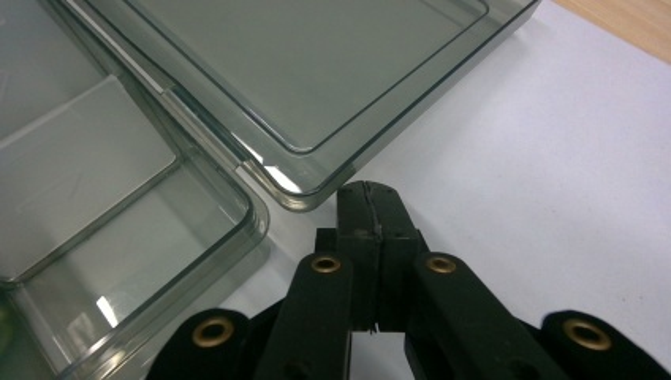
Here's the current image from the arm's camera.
| the surface at 21,182 to the surface at 318,274 dist | 0.075 m |
| the surface at 59,24 vs the surface at 103,108 farther | The surface at 59,24 |
| closest between the surface at 619,306 and the surface at 398,292 | The surface at 398,292 |
| range to the surface at 663,157 | 0.126 m |
| distance from camera to the surface at 21,182 | 0.081 m |
| the surface at 318,274 z-depth | 0.067 m |
| the surface at 398,292 / the surface at 619,306 distance | 0.079 m |
